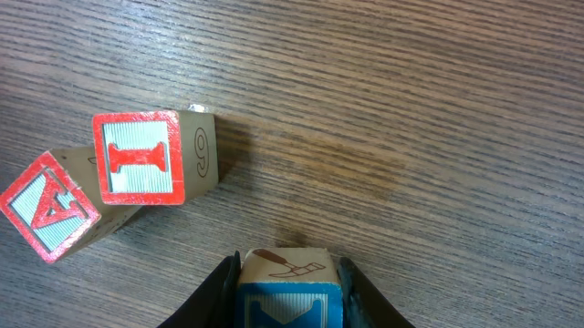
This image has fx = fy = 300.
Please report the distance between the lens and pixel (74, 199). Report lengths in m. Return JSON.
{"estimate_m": 0.099}

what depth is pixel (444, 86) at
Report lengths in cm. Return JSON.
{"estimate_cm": 10.8}

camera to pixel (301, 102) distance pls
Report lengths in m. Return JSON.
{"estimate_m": 0.115}

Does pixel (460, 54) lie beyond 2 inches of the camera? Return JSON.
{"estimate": true}

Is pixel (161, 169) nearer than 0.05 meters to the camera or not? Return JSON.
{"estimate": false}

